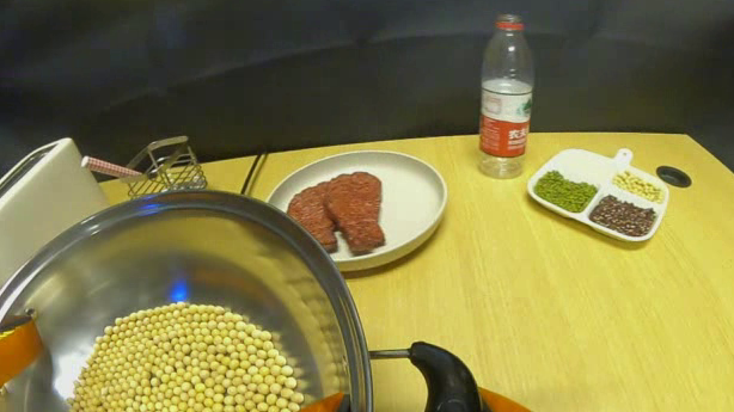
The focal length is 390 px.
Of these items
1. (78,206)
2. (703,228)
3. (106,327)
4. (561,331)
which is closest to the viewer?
(106,327)

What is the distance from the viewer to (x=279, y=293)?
0.664 ft

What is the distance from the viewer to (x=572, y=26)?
17.25 inches

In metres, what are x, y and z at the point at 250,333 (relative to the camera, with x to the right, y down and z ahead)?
(-0.070, 0.083, 0.206)

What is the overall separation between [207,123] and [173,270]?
40.6cm

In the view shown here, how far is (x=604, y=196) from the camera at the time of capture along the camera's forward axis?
379 mm

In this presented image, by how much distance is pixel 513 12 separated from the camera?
0.44 m

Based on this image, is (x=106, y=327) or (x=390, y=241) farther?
(x=390, y=241)

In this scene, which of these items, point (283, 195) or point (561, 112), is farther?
point (561, 112)

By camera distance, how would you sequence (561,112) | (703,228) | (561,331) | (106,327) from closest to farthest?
(106,327) → (561,331) → (703,228) → (561,112)

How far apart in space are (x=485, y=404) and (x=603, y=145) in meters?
0.53

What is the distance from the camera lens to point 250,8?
45.2cm

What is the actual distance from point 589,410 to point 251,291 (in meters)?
0.25

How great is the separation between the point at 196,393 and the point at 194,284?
0.08 metres

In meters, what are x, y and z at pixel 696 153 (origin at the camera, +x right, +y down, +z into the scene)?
(0.527, -0.115, 0.448)

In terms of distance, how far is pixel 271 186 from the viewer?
0.50m

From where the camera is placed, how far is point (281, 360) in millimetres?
189

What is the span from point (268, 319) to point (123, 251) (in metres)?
0.12

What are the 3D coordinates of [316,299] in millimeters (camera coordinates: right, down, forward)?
(-24, 49, 172)

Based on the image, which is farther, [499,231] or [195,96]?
[195,96]

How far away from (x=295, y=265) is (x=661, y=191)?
0.43 meters

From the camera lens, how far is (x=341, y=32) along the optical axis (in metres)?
0.48

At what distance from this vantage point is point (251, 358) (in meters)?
0.19
